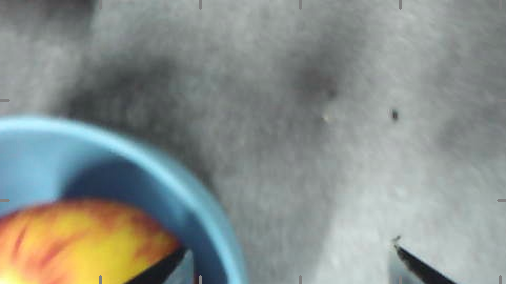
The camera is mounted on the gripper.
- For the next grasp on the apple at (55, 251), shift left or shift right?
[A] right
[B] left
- B
